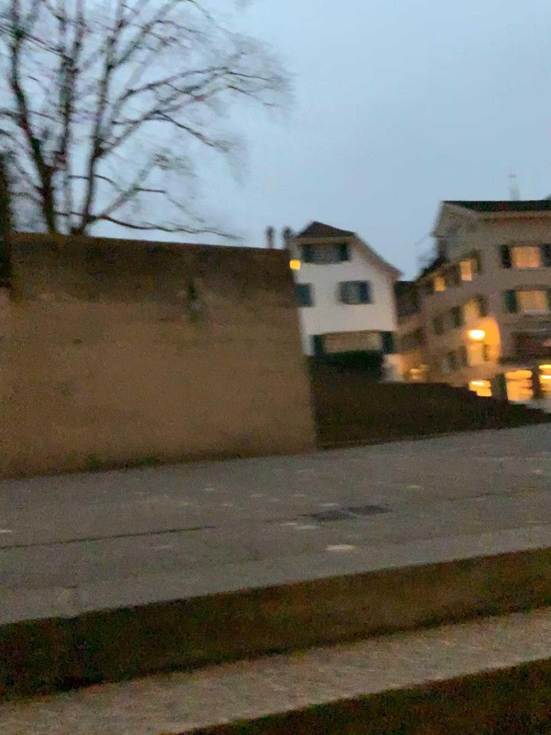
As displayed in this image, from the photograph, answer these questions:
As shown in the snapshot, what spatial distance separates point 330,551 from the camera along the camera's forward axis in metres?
1.87

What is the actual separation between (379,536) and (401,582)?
40cm

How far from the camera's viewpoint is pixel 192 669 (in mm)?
1470

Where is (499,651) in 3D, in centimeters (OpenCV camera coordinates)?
(53, 68, 143)

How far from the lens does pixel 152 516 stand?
346cm

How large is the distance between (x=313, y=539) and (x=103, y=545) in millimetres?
1054

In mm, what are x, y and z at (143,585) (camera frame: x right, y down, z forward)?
(-336, 581, 1576)

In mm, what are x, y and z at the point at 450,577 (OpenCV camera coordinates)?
(498, 614, 1732)

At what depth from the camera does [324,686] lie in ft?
4.40

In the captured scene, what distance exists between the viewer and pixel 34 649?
1.41m

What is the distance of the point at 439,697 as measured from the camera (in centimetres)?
138

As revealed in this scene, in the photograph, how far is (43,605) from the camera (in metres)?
1.49

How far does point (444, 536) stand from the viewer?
6.41 ft

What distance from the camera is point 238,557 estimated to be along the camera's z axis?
193cm

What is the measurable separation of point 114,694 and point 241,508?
2.33m
